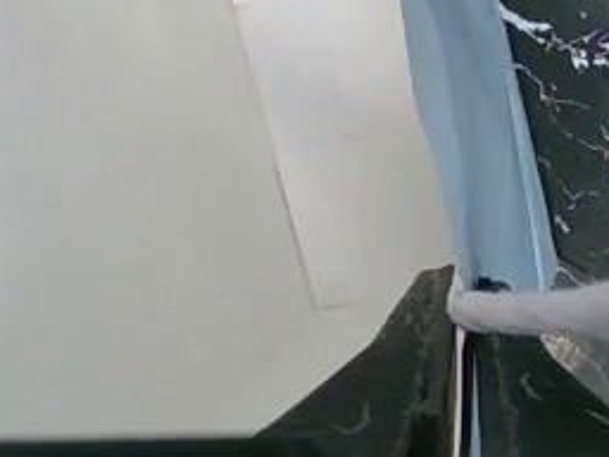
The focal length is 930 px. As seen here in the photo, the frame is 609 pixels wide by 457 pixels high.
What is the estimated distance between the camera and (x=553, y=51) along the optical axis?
37.0cm

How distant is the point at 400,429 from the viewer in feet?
0.279

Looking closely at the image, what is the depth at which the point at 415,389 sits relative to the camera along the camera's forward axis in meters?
0.096

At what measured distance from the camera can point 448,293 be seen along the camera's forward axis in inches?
5.14

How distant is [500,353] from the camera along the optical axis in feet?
0.350

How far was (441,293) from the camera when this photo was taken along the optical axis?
0.131 meters
